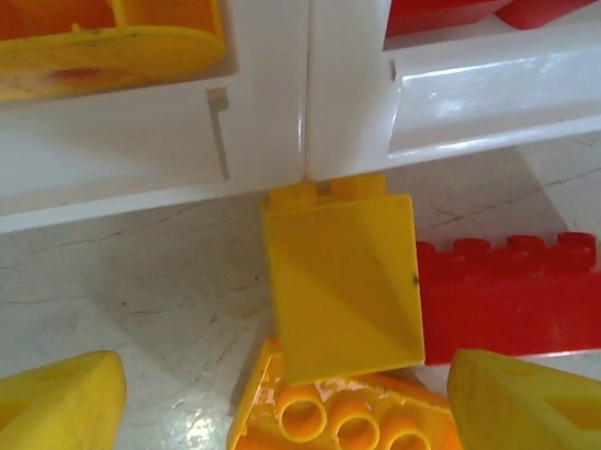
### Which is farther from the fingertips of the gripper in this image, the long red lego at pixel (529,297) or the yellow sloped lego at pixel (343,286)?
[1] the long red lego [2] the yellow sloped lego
[1]

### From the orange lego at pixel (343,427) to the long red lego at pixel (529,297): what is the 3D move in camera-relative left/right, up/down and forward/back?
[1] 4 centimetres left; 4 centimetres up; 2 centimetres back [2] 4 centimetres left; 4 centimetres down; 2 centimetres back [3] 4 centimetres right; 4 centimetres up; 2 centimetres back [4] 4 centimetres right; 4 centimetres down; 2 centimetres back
[3]

